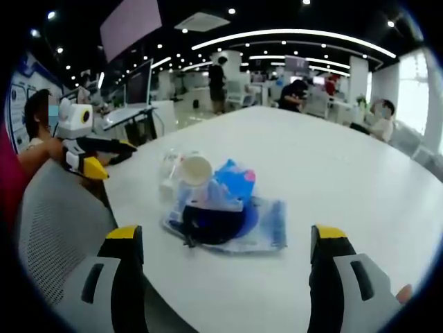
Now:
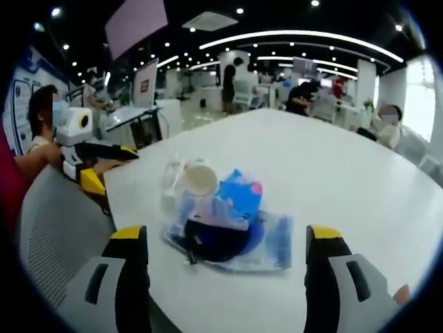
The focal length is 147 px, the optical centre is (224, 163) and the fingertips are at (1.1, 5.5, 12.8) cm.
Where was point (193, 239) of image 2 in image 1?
[191, 224]
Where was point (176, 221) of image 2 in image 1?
[174, 208]
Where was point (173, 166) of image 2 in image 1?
[170, 158]
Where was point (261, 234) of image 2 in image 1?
[255, 217]
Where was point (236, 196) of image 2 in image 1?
[230, 183]
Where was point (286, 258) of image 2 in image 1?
[282, 238]
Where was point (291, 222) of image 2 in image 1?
[284, 206]
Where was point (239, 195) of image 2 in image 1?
[233, 182]
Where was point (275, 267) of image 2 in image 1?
[271, 247]
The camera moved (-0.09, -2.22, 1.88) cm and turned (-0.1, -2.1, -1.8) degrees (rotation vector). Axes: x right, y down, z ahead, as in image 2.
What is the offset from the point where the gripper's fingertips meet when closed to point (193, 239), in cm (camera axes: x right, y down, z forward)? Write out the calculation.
In image 1: (191, 224)
Lens distortion: too large to triangulate
Estimated depth ≈ 20.7 cm
Right of the camera ≈ -4.9 cm
Down from the camera ≈ 12.0 cm
Offset = (right, down, depth) − fingertips = (-4.9, 12.0, 20.7) − (1.1, 5.5, 12.8) = (-6.0, 6.5, 7.9) cm
Would closing now pinch that exact spot? no
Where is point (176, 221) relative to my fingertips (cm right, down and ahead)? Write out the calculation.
In image 1: (174, 208)
Lens distortion: too large to triangulate
Estimated depth ≈ 24.0 cm
Right of the camera ≈ -8.6 cm
Down from the camera ≈ 10.4 cm
Offset = (right, down, depth) − fingertips = (-8.6, 10.4, 24.0) − (1.1, 5.5, 12.8) = (-9.7, 4.9, 11.2) cm
Would closing now pinch that exact spot? no
